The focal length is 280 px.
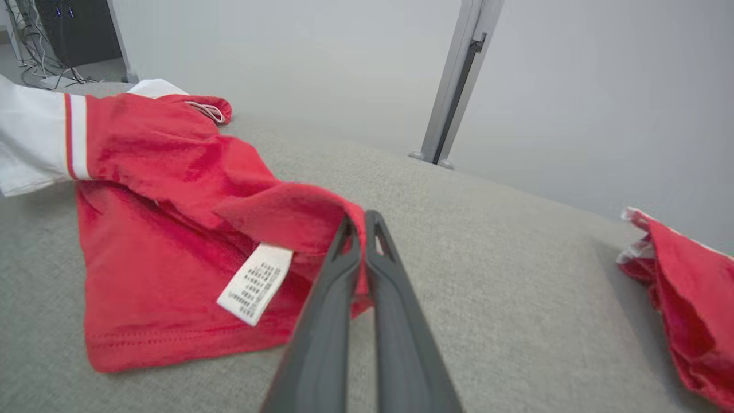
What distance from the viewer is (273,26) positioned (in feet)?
2.065

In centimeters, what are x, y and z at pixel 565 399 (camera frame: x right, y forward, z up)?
(11.0, 14.8, -10.8)

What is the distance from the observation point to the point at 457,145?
0.634 metres

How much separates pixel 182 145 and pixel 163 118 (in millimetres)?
45

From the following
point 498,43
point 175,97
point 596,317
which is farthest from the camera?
point 498,43

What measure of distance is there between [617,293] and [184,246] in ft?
1.074

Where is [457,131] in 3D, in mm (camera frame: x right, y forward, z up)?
(203, 616, 160)

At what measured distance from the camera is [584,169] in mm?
557

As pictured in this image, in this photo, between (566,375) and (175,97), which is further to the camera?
(175,97)

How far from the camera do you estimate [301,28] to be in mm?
612

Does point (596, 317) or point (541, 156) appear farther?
point (541, 156)

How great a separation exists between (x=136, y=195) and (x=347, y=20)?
54.0cm

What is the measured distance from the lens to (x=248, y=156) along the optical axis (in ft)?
0.705

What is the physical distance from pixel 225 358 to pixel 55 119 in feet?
0.692

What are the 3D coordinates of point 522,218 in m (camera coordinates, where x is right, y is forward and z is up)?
(0.164, 0.291, -0.015)

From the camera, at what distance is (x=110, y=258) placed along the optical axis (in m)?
0.161

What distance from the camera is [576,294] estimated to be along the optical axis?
0.211m

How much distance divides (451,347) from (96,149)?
27.7 centimetres

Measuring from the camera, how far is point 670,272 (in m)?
0.182

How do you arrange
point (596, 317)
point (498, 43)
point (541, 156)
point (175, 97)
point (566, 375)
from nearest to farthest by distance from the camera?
point (566, 375), point (596, 317), point (175, 97), point (498, 43), point (541, 156)

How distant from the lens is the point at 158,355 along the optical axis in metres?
0.133

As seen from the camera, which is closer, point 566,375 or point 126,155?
point 566,375

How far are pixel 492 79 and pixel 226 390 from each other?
60.9cm
